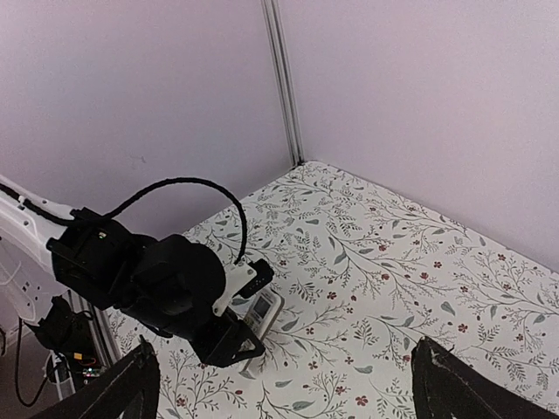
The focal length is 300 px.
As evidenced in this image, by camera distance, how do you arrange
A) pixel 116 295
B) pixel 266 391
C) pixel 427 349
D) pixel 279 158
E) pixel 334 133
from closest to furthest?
pixel 427 349
pixel 116 295
pixel 266 391
pixel 334 133
pixel 279 158

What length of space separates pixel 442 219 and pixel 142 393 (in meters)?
0.660

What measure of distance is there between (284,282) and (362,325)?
0.560 ft

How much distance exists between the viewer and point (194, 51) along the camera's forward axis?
620 millimetres

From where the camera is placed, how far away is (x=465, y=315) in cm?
40.8

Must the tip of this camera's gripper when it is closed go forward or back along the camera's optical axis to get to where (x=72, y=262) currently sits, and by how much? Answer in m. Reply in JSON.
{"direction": "forward", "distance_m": 0.133}

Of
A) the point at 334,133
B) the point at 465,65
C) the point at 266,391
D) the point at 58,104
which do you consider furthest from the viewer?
the point at 334,133

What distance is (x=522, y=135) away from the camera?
39.2 centimetres

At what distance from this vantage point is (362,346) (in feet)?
1.365

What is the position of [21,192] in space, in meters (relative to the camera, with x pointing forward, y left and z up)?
(0.235, 0.278, 0.016)

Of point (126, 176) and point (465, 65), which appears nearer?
point (465, 65)

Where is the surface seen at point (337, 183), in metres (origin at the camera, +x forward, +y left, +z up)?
(0.784, -0.151, 0.063)

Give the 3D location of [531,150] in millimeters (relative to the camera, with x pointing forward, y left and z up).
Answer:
(389, -441, 100)

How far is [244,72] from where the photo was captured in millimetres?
729

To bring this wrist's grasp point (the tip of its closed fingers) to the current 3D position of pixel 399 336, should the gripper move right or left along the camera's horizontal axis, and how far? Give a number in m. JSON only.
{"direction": "right", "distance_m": 0.185}

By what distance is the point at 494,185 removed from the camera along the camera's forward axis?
1.581ft

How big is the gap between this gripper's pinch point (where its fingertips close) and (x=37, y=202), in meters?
0.294

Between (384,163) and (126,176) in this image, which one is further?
(384,163)

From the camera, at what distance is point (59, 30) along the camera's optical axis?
1.335 ft

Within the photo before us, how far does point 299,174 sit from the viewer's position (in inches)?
33.68

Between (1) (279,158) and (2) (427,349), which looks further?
(1) (279,158)

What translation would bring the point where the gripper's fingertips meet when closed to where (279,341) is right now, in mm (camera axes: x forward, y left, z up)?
(355, 3, -164)

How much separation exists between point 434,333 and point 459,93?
42.3 cm

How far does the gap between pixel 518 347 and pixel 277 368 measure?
39.0 centimetres

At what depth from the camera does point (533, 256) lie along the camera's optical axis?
45.7cm

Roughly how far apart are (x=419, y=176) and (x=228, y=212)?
479mm

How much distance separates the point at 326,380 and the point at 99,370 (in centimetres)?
40.0
